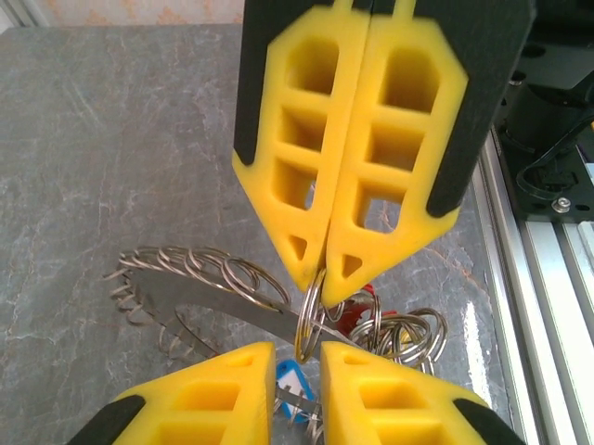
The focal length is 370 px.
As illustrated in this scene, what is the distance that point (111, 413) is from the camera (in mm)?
61

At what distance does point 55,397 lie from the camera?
10.44 inches

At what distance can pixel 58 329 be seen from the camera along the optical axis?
0.29m

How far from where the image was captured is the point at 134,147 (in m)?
0.41

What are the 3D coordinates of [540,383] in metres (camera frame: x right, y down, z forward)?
(0.170, 0.110, 0.247)

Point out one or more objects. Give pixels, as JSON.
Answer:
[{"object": "keyring", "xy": [238, 279]}, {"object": "blue tag", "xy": [292, 381]}]

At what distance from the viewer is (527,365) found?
255 millimetres

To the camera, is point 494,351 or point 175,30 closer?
point 494,351

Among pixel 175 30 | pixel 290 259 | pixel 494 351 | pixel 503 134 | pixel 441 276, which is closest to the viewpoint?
pixel 290 259

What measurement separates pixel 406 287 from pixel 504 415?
10.4 cm

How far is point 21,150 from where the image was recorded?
42.8cm

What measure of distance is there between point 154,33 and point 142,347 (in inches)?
19.46

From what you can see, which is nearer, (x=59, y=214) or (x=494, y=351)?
(x=494, y=351)

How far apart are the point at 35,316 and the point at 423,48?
0.35 meters

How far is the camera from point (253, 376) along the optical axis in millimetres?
72

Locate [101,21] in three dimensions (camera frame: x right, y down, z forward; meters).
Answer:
(-0.346, -0.365, 0.654)

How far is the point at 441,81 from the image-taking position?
6.5 cm

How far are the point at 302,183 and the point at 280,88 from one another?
0.02 metres
